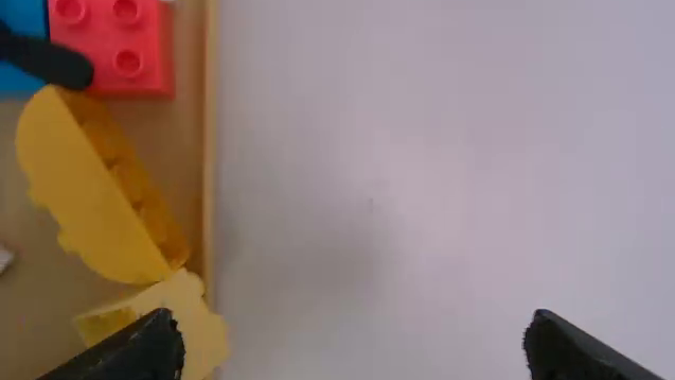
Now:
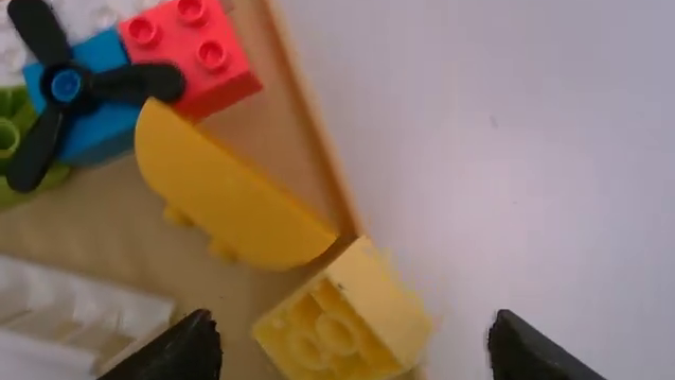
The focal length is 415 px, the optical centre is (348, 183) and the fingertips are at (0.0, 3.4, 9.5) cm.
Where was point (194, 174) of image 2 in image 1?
[65, 173]
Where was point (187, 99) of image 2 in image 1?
[92, 91]
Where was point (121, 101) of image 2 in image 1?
[27, 68]
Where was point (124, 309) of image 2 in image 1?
out of view
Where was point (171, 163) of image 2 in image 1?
[47, 155]
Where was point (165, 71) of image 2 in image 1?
[76, 64]
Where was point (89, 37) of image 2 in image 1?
out of view
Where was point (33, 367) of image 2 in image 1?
out of view
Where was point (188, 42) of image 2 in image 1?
[110, 41]
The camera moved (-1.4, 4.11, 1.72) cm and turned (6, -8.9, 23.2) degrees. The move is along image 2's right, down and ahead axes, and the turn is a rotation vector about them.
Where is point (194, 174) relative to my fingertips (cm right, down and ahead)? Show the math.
Same point in image 1: (65, 173)
Lens distortion: small
Corrected for the turn = (65, 173) rotated by (-6, 8.9, -23.2) degrees = (171, 307)
Disparity in y = 307 - 174 = 133 px
Pixels from centre = 307 - 183 = 124 px
Depth = (focal length * move down - pixels from centre * move ahead) / disparity = (415 * 4.11 - 124 * 1.72) / 133 = (1705.65 - 213.28) / 133 = 1492.37 / 133 = 11.2 cm
Right of the camera = (x - centre x) * depth / focal length = (194 - 348) * 11.2 / 415 = -4.2 cm
Down from the camera = (y - centre y) * depth / focal length = (174 - 183) * 11.2 / 415 = -0.2 cm
From the fingertips = (right, down, depth) - fingertips = (-4.2, -0.2, 11.2) - (0.0, 3.4, 9.5) = (-4.2, -3.6, 1.7) cm
Would the fingertips close on that exact spot? no
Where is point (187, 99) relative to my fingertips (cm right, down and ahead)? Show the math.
Same point in image 1: (92, 91)
Lens distortion: small
Corrected for the turn = (92, 91) rotated by (-6, 8.9, -23.2) degrees = (168, 226)
Disparity in y = 226 - 99 = 127 px
Pixels from centre = 226 - 183 = 43 px
Depth = (focal length * move down - pixels from centre * move ahead) / disparity = (415 * 4.11 - 43 * 1.72) / 127 = (1705.65 - 73.96) / 127 = 1631.69 / 127 = 12.8 cm
Right of the camera = (x - centre x) * depth / focal length = (187 - 348) * 12.8 / 415 = -5.0 cm
Down from the camera = (y - centre y) * depth / focal length = (99 - 183) * 12.8 / 415 = -2.6 cm
From the fingertips = (right, down, depth) - fingertips = (-5.0, -2.6, 12.8) - (0.0, 3.4, 9.5) = (-5.0, -6.0, 3.3) cm
Would the fingertips close on that exact spot? no
